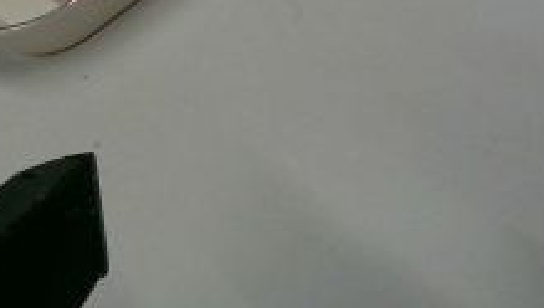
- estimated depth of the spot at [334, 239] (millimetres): 128
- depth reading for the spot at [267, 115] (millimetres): 155
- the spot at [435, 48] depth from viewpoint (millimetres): 154
